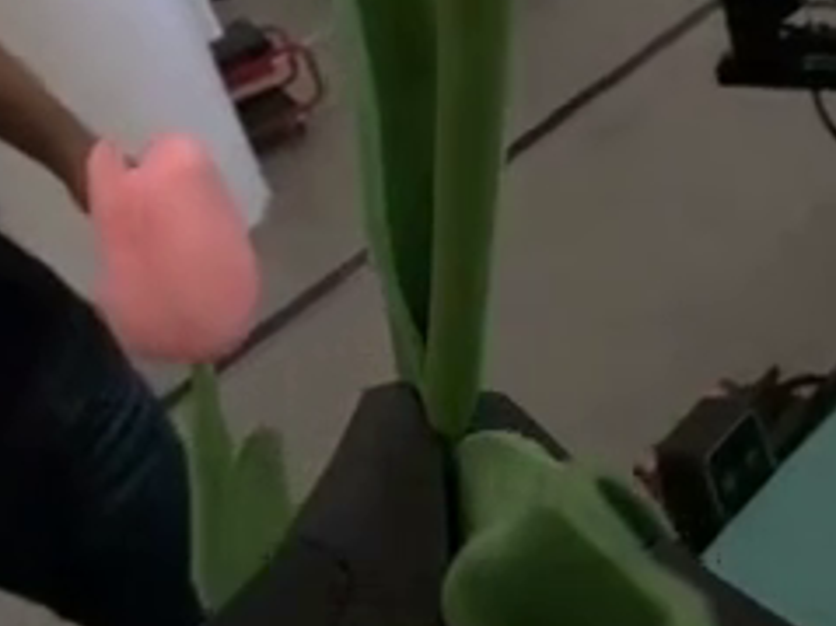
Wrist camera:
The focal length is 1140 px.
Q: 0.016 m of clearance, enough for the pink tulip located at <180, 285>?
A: no
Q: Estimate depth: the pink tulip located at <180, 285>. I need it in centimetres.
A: That's 22.2 cm.
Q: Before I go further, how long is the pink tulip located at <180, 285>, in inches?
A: 1.7 in.
